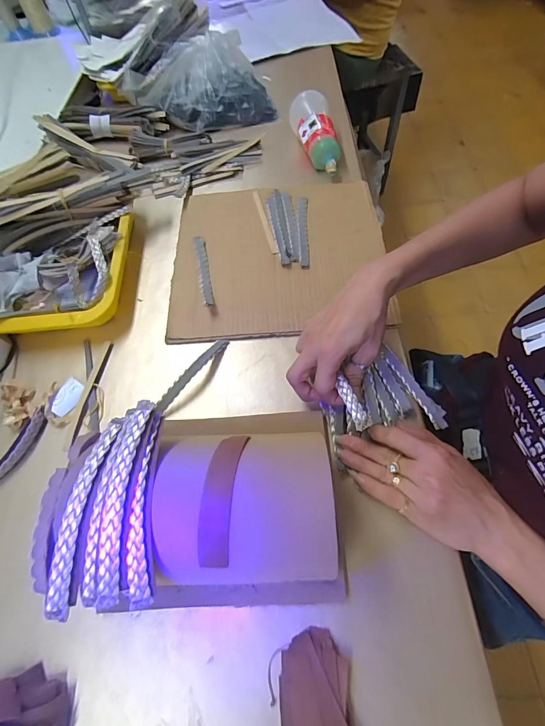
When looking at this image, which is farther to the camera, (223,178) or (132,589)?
(223,178)

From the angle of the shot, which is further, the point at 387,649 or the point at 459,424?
the point at 459,424

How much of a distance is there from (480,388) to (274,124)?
545 millimetres

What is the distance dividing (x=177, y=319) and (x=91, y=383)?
0.122 m

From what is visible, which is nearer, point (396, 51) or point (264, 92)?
point (264, 92)

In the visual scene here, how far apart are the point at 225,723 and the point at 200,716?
0.020 meters

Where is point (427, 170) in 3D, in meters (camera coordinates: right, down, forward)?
(0.689, -0.864, 1.522)

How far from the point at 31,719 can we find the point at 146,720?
0.263ft

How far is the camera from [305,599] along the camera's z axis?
298mm

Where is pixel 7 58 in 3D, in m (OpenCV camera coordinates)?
(-0.574, -0.660, 0.701)

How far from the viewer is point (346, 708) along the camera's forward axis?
0.267 m

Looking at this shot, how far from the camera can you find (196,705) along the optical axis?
0.915 ft

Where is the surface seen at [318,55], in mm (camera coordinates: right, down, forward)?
(98, -661, 709)

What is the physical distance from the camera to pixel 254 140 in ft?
1.883

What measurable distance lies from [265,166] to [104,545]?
55.0 centimetres

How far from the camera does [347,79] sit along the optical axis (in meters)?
1.045

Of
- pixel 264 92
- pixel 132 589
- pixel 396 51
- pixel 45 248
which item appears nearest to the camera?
pixel 132 589

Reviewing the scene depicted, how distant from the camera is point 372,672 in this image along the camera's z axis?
281 millimetres

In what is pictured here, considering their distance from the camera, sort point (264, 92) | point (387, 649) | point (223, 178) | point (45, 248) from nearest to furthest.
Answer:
point (387, 649), point (45, 248), point (223, 178), point (264, 92)

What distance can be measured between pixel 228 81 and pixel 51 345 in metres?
0.550

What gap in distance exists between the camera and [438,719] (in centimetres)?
27.0

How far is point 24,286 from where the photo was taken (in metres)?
0.437

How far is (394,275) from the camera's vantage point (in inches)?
12.95
